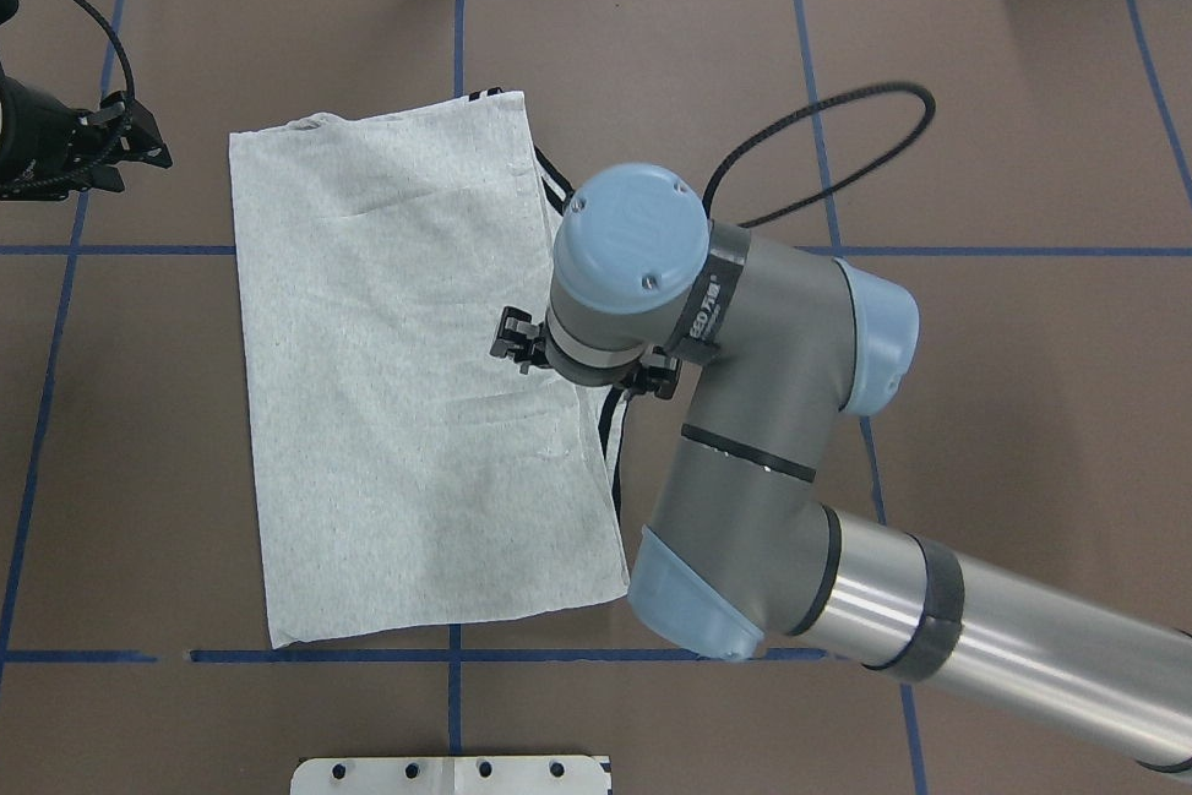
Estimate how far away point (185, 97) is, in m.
0.965
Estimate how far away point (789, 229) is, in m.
0.912
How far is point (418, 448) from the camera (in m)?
0.816
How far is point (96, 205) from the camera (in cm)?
91.2
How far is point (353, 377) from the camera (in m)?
0.842
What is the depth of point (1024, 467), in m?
0.824
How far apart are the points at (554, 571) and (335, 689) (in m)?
0.216
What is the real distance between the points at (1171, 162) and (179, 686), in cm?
115.7
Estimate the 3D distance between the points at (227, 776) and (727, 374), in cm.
55.3
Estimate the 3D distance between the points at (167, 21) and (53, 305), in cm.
36.2
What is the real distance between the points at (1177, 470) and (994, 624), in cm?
55.6
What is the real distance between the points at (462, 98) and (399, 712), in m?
0.624
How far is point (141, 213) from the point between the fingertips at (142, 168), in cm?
17.7
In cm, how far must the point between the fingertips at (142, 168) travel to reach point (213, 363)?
20.5
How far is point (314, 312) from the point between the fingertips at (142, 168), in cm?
21.2
